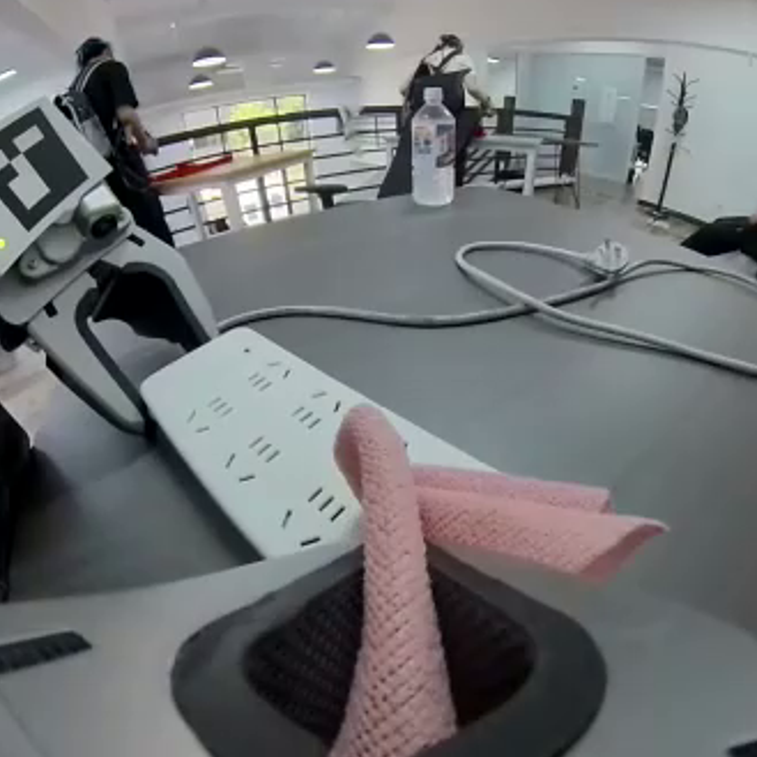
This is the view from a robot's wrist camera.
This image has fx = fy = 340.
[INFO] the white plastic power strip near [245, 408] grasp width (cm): 8
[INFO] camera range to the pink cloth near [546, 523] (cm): 11
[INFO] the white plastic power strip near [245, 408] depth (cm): 17
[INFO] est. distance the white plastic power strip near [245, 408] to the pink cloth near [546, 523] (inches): 6
